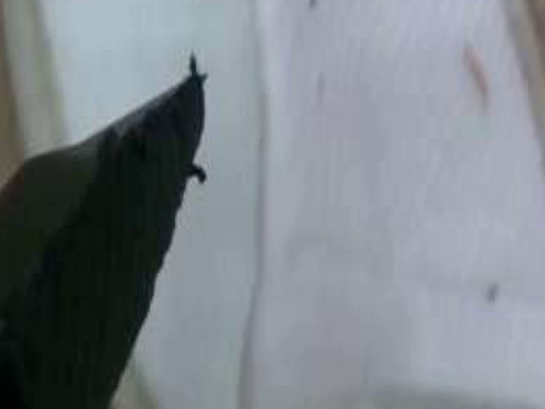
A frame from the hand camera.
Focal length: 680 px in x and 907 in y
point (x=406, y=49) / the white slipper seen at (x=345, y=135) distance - 23 mm.
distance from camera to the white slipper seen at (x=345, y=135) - 168 mm.
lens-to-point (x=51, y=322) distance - 86 mm.
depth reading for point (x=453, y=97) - 169 mm.
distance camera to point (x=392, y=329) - 163 mm.
